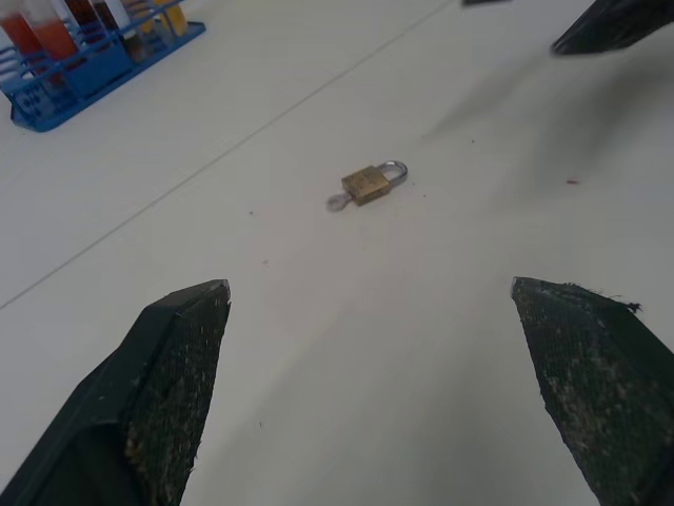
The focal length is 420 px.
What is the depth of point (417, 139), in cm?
28.9
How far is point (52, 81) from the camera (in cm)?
47.4
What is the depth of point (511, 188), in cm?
24.2
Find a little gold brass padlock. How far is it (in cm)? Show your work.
Pixel: (365, 185)
Opposite edges: (327, 202), (405, 167)
Size in the image = sqrt((405 - 327)**2 + (202 - 167)**2) = 85 px
Actual size ~ 5.6 cm
Distance = focal length * actual size / size in the image = 420 * 5.6 / 85 = 27.7 cm
